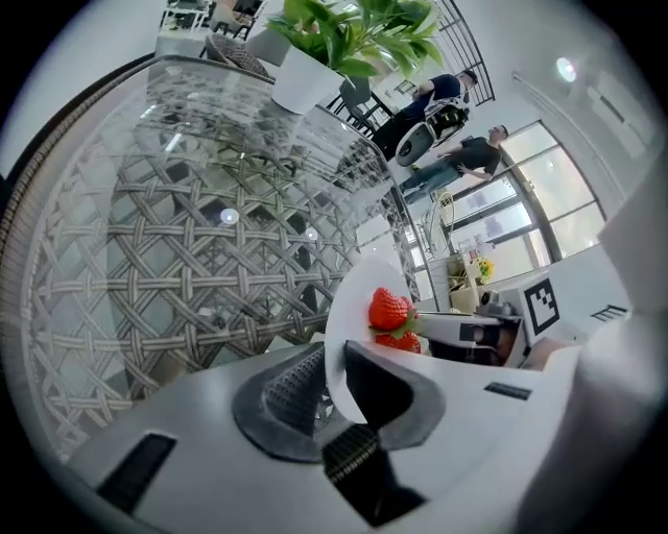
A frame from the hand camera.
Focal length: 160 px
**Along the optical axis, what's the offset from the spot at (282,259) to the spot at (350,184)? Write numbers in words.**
twelve centimetres

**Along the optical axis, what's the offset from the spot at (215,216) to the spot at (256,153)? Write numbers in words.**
four centimetres

